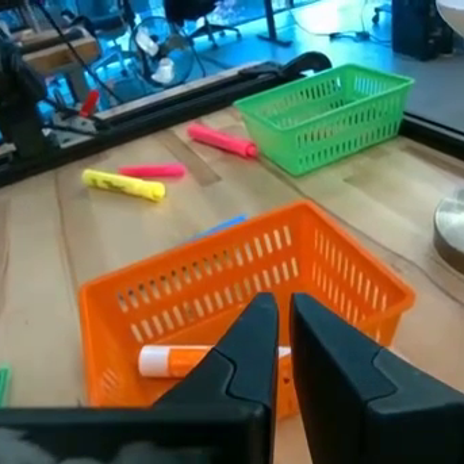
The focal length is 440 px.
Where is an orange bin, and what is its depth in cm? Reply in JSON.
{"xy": [171, 302], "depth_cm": 27.7}
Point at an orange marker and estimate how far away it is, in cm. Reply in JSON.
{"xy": [167, 360], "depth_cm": 25.1}
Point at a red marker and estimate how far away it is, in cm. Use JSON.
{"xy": [203, 134], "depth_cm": 53.2}
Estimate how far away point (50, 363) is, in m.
0.292
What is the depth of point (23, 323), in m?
0.330
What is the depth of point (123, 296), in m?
0.265
